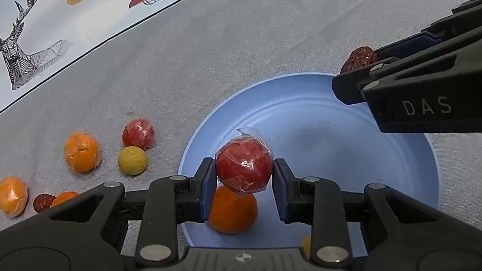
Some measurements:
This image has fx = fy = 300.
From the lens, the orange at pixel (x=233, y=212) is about 19.4 cm away.
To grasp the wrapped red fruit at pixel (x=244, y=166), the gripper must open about 2.9 cm.
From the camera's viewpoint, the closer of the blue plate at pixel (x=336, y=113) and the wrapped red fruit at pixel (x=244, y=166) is the wrapped red fruit.
